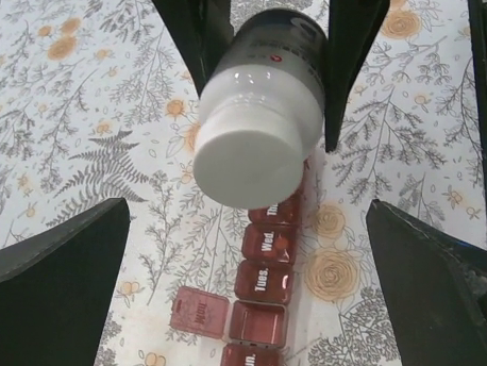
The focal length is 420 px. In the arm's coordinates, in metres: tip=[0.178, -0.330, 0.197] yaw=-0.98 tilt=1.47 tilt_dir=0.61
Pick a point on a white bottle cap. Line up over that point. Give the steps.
White bottle cap: pixel (247, 166)
Where the gripper would land: (306, 320)
Offset right in the image ≈ 0.003 m
Offset up in the image ≈ 0.009 m
Image right, in the arm's axes = (cos(yaw), sin(yaw)) = (cos(-0.98), sin(-0.98)) = (0.557, -0.830)
Image up, in the arm's axes = (-sin(yaw), cos(yaw)) = (0.830, 0.557)
Move = offset right · image right + offset up · image up = 0.003 · (0.557, -0.830) + 0.009 · (0.830, 0.557) = (0.009, 0.003) m
Target = tip + move = (0.178, -0.330) + (0.009, 0.003) = (0.187, -0.327) m
Length of the move = √(0.009² + 0.003²) = 0.009 m
Already lined up (within 0.02 m)? 0.009 < 0.02, so yes
